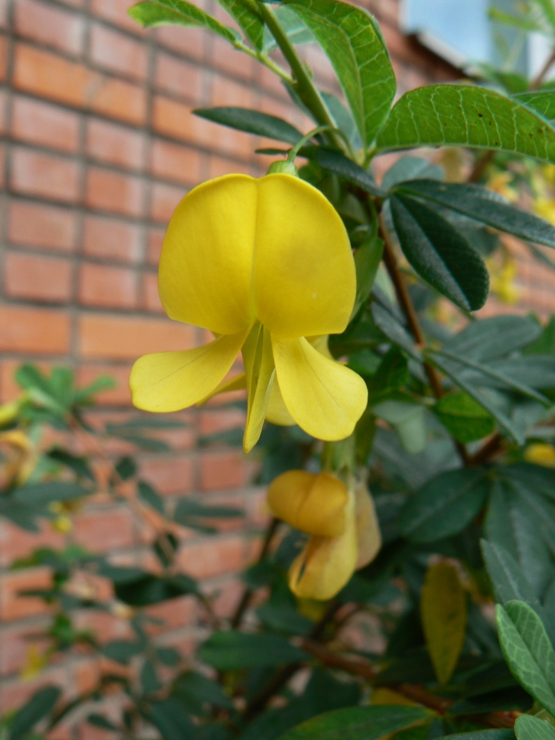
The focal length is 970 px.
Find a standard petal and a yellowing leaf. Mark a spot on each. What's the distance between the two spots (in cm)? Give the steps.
Standard petal: pixel (300, 261), depth ~ 10.8 cm
Yellowing leaf: pixel (444, 617), depth ~ 16.2 cm
Difference in the image plane ~ 5.9 cm
Depth difference = 16.2 - 10.8 = 5.4 cm
Distance = sqrt(difference in the image plane**2 + depth difference**2) = sqrt(5.9**2 + 5.4**2) = 8.0 cm
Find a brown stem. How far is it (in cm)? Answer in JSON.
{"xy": [411, 315], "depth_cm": 14.7}
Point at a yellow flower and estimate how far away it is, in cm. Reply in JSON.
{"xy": [258, 305], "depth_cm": 11.2}
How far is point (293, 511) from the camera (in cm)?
14.0
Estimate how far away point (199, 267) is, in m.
0.11
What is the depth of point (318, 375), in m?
0.11
